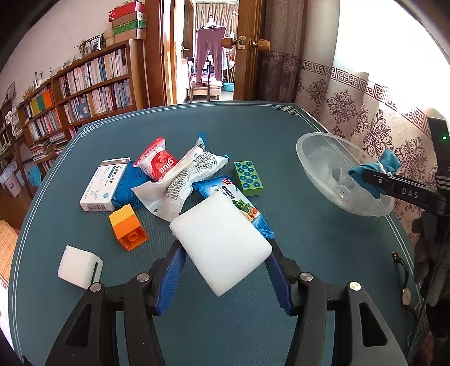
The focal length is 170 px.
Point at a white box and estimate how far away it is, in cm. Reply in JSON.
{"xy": [97, 196], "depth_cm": 20.2}
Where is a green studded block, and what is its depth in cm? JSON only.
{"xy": [250, 184], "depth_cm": 23.7}
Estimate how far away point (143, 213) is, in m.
0.214
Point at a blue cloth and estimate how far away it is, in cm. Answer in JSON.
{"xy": [133, 177], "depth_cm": 22.6}
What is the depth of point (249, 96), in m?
0.693
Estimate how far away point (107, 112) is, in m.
0.973
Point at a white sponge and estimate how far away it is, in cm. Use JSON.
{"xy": [222, 243], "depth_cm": 10.1}
